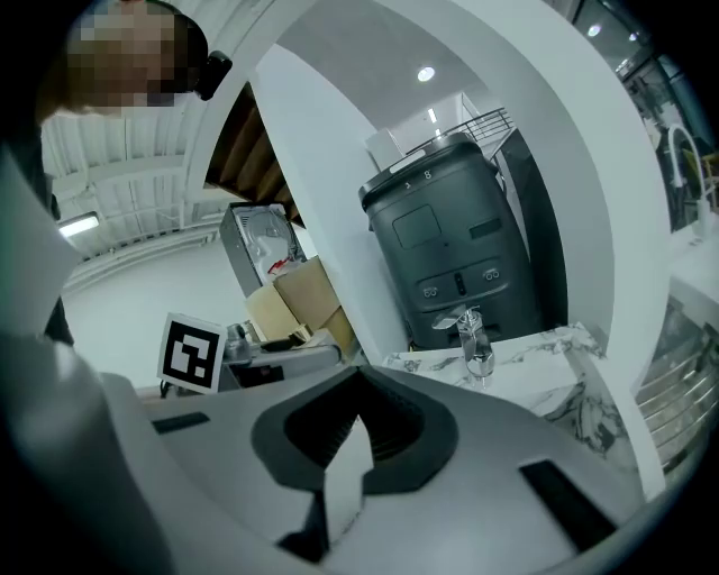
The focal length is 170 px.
Please give distance of the surface at (330, 185) from the surface at (431, 254). No need to be exact. Answer in a sentence.
The surface at (330, 185) and the surface at (431, 254) are 25 in apart.

The surface at (251, 164) and the surface at (239, 365): which of them is farther from the lens? Answer in a sentence.
Measured from the camera, the farther of the surface at (251, 164) and the surface at (239, 365) is the surface at (251, 164).

camera to the surface at (330, 185) distance pls
No need to be exact. Answer in a sentence.
From where the picture was taken, the surface at (330, 185) is about 33 in away.

Would you say the surface at (235, 256) or the surface at (431, 254) is farther from the camera? Answer in a sentence.
Between the surface at (431, 254) and the surface at (235, 256), the one that lies farther from the camera is the surface at (235, 256).

which one is more distant the surface at (501, 328) or the surface at (345, 325)
Answer in a sentence.
In terms of distance to the camera, between the surface at (501, 328) and the surface at (345, 325) the larger belongs to the surface at (345, 325).

Please estimate how far the surface at (239, 365) lies from the surface at (251, 164). No need to be exact. Answer in a sentence.
distance from the surface at (239, 365) to the surface at (251, 164) is roughly 92 in

